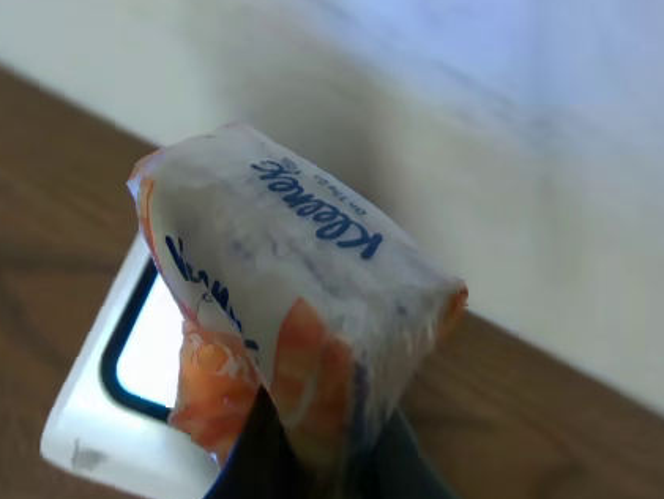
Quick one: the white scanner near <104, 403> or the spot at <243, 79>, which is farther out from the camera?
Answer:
spot at <243, 79>
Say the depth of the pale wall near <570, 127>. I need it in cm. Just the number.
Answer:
20.4
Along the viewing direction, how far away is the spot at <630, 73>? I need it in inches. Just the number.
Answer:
7.1
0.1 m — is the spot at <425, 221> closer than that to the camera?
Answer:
No.
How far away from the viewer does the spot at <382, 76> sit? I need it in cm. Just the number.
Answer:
20.7
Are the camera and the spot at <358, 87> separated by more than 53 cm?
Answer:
No.
